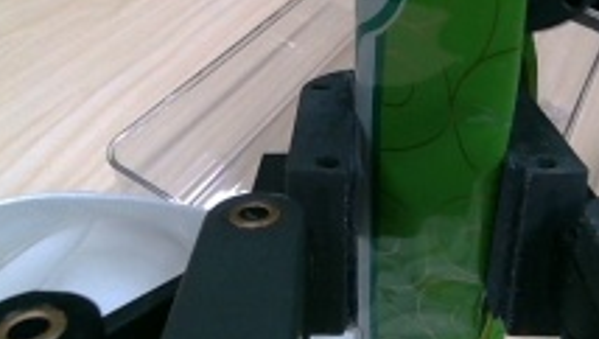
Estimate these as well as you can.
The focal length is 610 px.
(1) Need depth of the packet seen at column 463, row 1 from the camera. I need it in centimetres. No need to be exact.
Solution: 7
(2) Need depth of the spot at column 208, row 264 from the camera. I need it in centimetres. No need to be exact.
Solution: 7
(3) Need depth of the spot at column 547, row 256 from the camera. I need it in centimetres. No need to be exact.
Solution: 8
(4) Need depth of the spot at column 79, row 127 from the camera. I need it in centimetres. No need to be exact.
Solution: 34
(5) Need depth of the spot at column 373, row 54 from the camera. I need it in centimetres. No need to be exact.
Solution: 8
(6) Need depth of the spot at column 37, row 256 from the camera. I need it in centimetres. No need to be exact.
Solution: 21
